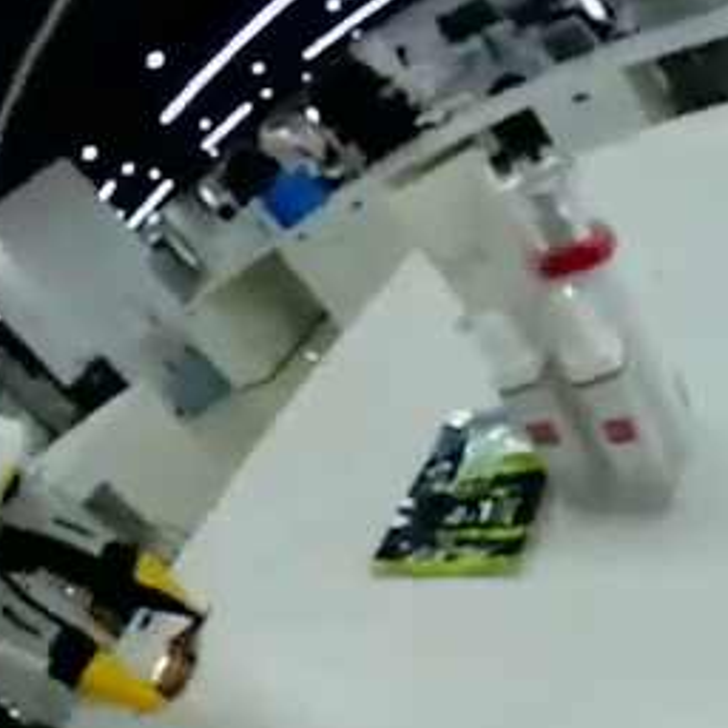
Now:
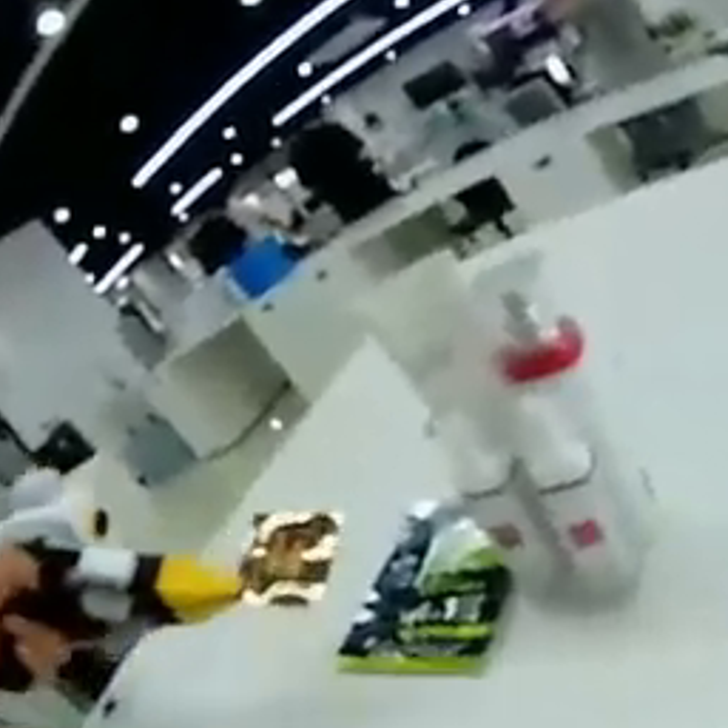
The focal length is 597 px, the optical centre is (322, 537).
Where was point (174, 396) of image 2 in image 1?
[209, 329]
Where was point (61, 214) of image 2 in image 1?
[89, 152]
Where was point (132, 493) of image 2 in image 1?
[169, 424]
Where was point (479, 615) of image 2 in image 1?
[514, 518]
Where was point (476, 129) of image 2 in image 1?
[511, 64]
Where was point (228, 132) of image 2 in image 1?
[257, 67]
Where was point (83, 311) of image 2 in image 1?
[115, 247]
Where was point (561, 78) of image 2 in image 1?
[598, 15]
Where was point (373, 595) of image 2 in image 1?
[408, 502]
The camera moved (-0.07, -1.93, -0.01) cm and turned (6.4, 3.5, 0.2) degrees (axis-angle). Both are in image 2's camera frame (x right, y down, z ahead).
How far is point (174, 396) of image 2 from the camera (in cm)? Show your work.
Match in image 1: (209, 329)
Lens distortion: too large to triangulate
Estimated depth ≈ 364.8 cm
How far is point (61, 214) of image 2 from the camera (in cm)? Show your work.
Match in image 1: (89, 152)
Lens distortion: too large to triangulate
Estimated depth ≈ 440.3 cm
